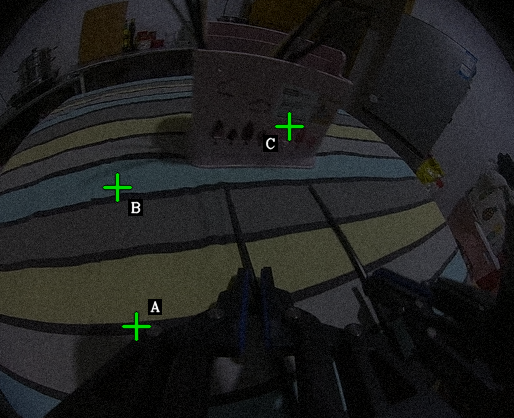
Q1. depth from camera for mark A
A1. 87 mm.

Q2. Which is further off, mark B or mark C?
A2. Mark C.

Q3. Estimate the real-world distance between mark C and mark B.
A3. 165 mm.

